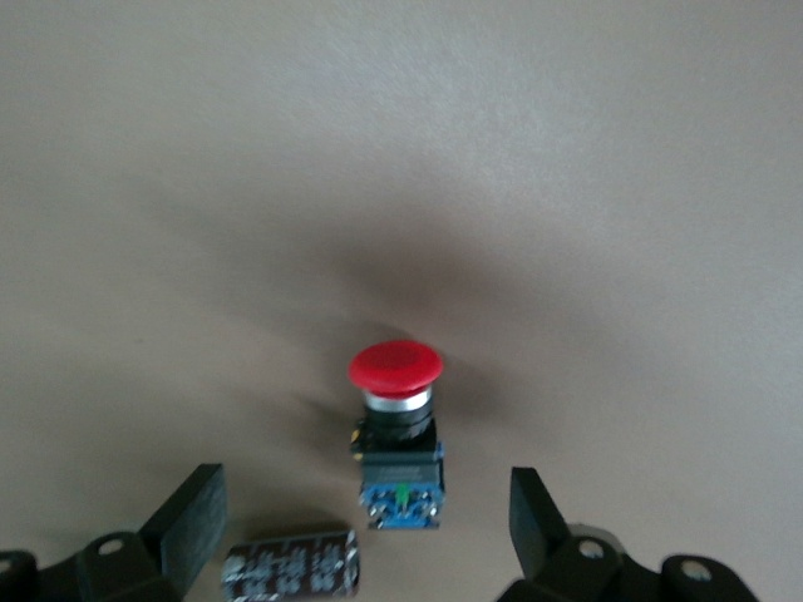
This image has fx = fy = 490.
Exercise: find the lateral displacement from the fingertips to the dark capacitor. Looks like 43 millimeters to the left.
Please report the up or down distance, in the wrist camera image, between the gripper's pointing line and the red button. Shift 27 millimeters up to line up.
Question for the scene: gripper goes 15 millimeters ahead in its facing direction — is the red button still beyond it? Reply YES or NO. YES.
